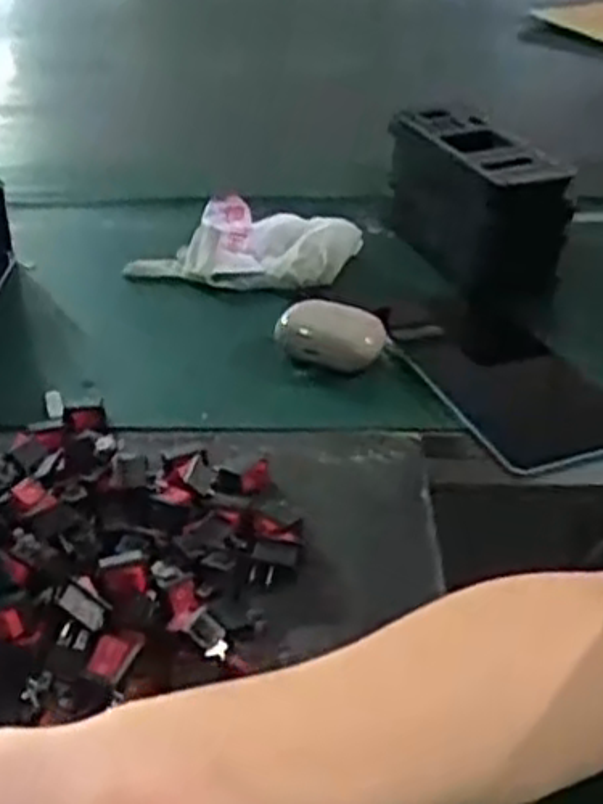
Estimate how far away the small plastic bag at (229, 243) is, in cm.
69.2
